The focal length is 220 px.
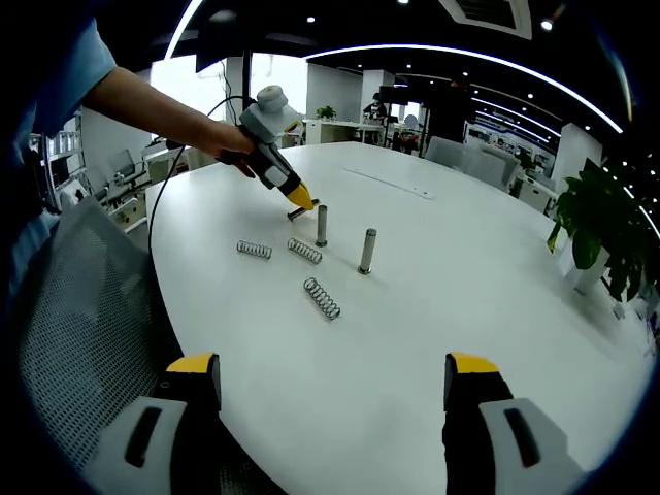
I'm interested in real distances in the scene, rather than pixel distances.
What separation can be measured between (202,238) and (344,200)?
0.940 feet

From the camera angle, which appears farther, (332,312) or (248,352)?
(332,312)

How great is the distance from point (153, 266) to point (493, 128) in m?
6.690

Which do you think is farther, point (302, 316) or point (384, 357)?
point (302, 316)

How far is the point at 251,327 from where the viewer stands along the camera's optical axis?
192mm

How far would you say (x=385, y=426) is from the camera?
0.125 meters

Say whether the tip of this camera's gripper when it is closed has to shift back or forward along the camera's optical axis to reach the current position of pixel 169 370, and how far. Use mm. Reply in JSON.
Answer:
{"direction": "back", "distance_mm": 65}

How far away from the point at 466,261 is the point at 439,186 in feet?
1.378

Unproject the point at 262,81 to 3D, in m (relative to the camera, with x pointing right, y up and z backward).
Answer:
(-1.519, 3.692, -3.349)

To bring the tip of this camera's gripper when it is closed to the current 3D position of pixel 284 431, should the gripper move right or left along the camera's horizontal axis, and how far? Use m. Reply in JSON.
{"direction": "left", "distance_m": 0.041}

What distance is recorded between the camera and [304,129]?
3.691 m

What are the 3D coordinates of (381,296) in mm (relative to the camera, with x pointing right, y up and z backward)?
(53, -46, -237)

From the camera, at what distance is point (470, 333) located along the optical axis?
194 mm

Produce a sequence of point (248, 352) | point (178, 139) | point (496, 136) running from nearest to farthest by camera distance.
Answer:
point (248, 352) < point (178, 139) < point (496, 136)

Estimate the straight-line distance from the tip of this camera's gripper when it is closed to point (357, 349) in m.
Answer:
0.064

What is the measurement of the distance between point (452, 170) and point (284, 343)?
107.4 centimetres

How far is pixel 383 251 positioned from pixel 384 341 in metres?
0.148

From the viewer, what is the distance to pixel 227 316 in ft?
0.653

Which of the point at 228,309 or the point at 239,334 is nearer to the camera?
the point at 239,334

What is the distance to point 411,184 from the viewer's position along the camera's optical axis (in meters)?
0.594

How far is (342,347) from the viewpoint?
184 millimetres

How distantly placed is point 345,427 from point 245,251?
0.244 meters

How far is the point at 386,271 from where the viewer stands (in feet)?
0.894

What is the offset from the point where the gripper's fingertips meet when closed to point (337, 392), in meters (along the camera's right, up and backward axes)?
(-0.001, -0.047, -0.023)

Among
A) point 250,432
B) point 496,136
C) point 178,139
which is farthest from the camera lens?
point 496,136

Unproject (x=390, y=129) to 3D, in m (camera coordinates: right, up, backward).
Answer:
(1.081, 2.417, -3.572)

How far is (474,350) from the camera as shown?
0.177m
